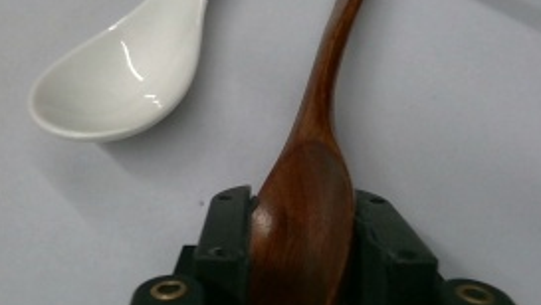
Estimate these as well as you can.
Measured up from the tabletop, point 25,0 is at 0.0 cm.
